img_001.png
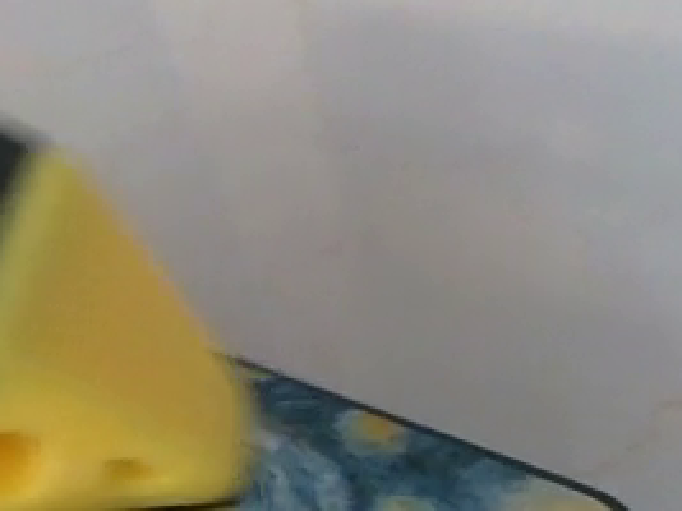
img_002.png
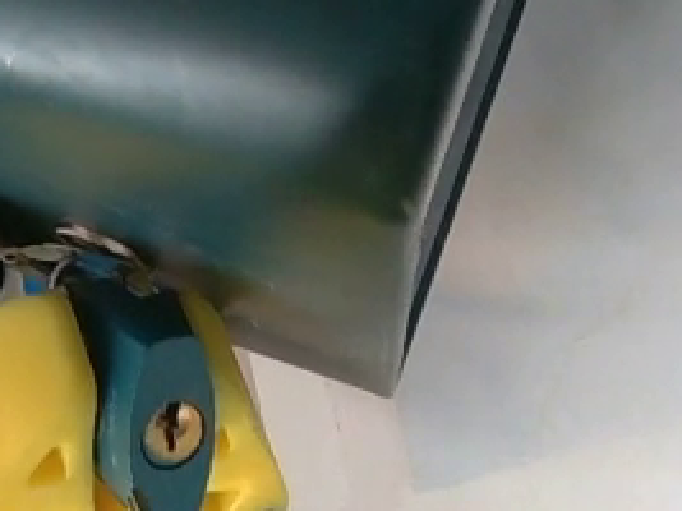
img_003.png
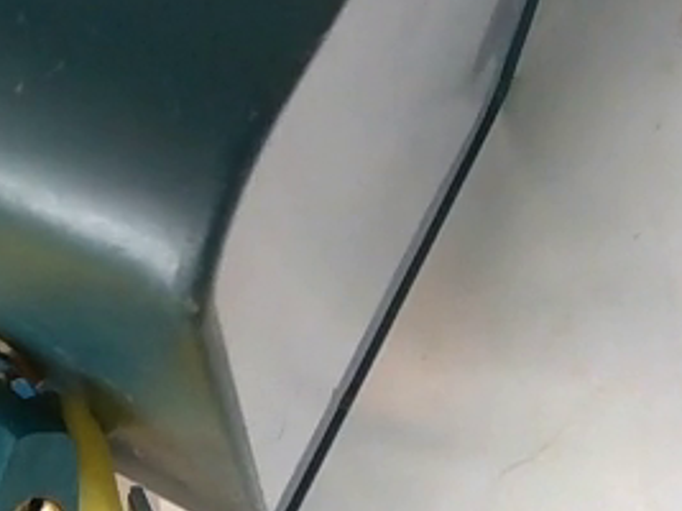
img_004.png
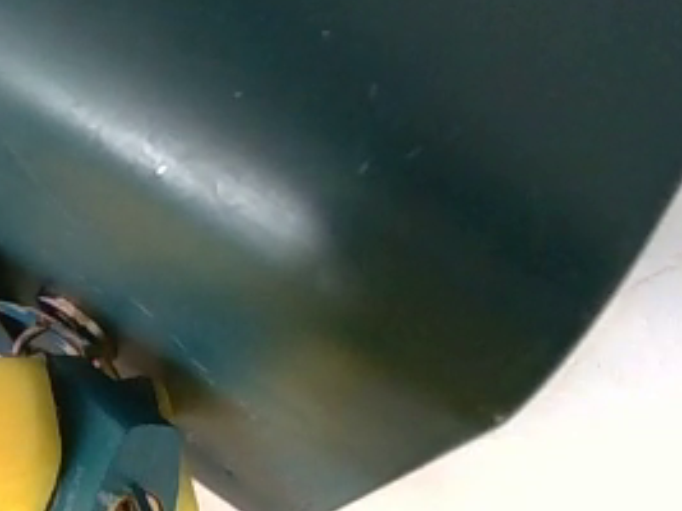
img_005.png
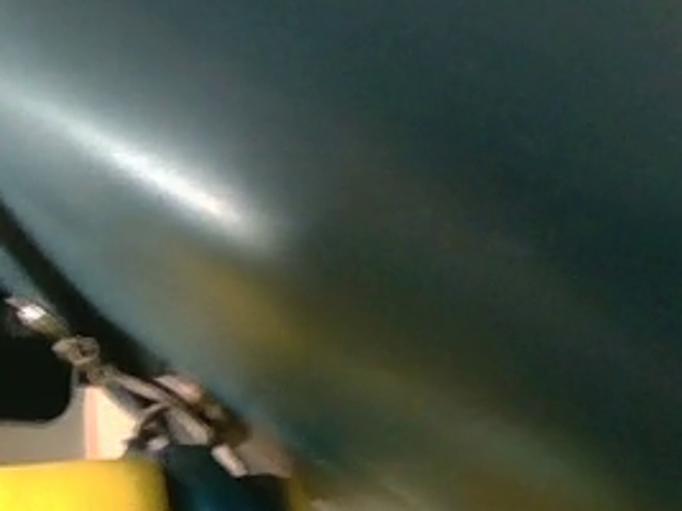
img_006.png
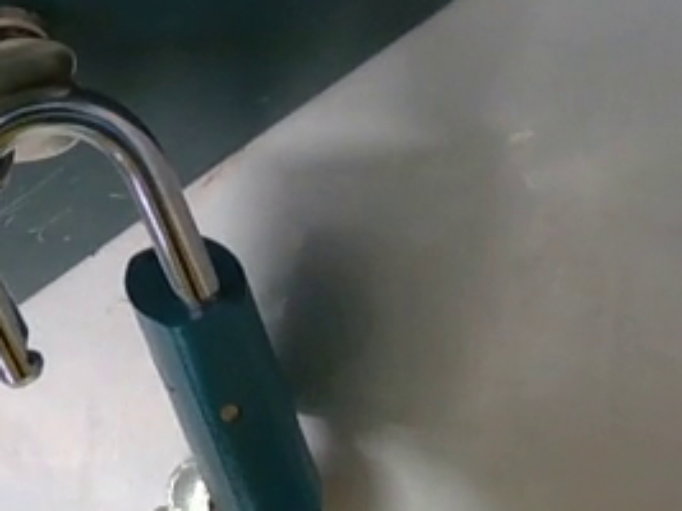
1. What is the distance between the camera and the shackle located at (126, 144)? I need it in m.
0.084 meters
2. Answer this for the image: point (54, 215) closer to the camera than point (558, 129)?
no
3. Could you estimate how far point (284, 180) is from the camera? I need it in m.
0.115 meters
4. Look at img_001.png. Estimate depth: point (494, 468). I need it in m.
0.238 meters
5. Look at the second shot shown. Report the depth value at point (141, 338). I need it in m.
0.115 meters
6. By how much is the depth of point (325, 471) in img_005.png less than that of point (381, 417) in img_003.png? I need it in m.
0.230 meters
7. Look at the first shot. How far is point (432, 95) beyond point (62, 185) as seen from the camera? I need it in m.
0.318 meters
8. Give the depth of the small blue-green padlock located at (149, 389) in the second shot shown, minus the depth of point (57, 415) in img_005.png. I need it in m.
-0.073 meters
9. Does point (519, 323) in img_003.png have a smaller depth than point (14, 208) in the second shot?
no
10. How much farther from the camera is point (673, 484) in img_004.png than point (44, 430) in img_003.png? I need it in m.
0.116 meters
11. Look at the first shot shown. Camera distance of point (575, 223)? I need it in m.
0.371 meters
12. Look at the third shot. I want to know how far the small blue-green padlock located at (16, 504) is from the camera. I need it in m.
0.115 meters
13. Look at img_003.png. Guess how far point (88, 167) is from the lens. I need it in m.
0.060 meters
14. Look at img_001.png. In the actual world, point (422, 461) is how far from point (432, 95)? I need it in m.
0.215 meters
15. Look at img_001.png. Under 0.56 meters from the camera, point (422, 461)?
yes
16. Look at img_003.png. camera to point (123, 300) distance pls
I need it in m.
0.067 meters
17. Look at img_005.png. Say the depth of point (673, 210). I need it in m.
0.062 meters
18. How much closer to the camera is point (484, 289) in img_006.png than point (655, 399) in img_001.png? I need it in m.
0.225 meters
